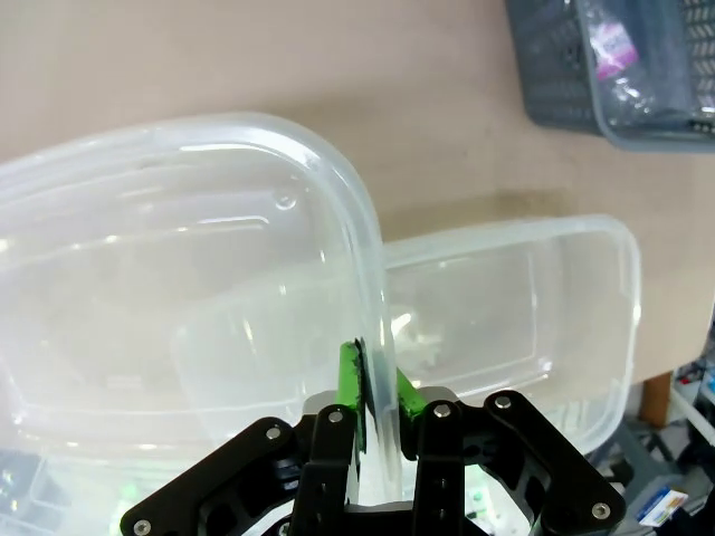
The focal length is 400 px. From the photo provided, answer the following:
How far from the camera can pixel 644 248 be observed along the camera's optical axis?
32.9 centimetres

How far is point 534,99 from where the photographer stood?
0.868ft

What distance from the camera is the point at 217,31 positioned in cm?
26.5

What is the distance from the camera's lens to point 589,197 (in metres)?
0.313

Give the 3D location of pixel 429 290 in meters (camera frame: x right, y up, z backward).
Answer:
(0.060, -0.012, -0.341)

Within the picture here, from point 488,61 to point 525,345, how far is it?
255 mm

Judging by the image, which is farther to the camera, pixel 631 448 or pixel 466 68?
pixel 631 448

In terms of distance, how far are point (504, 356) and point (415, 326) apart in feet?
0.314

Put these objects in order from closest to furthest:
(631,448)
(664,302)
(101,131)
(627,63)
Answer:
1. (627,63)
2. (101,131)
3. (664,302)
4. (631,448)

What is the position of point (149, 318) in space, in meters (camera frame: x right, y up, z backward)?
(-0.156, -0.032, -0.275)

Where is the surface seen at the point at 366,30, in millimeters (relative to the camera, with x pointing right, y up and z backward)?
(7, 186, -269)

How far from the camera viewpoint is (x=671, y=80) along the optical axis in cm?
26.2

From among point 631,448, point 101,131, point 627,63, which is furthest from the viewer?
point 631,448

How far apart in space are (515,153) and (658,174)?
0.525 ft

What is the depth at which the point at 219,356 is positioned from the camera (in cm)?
28.6

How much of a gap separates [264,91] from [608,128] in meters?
0.240

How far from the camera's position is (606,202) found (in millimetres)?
315

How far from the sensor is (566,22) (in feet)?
0.587

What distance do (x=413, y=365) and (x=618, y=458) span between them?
1625 millimetres

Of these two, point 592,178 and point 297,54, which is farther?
point 592,178

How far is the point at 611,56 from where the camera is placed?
0.225 metres

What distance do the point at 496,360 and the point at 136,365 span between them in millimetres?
319

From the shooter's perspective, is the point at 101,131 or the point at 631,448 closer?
the point at 101,131
